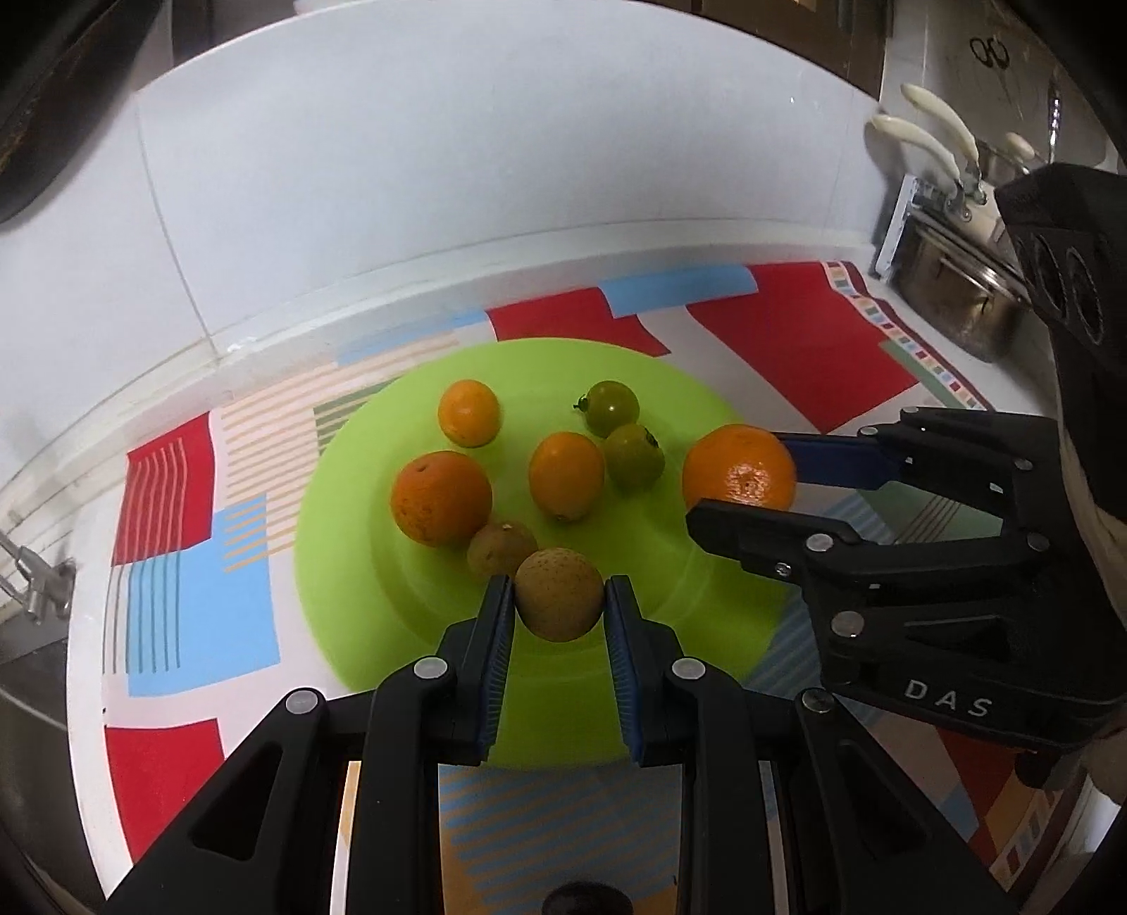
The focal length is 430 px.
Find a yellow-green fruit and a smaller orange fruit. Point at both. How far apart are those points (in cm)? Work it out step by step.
Yellow-green fruit: at (557, 583), depth ~ 11.1 cm
Smaller orange fruit: at (467, 408), depth ~ 19.9 cm
Offset in the image plane ~ 7.4 cm
Depth offset = 19.9 - 11.1 = 8.8 cm
Straight-line distance = sqrt(offset in the image plane**2 + depth offset**2) = sqrt(7.4**2 + 8.8**2) = 11.5 cm
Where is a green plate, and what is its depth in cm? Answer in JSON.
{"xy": [381, 598], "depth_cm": 15.6}
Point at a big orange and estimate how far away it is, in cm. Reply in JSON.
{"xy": [737, 462], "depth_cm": 12.9}
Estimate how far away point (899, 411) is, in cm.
25.1
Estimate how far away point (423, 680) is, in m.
0.073
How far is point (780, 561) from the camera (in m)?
0.099
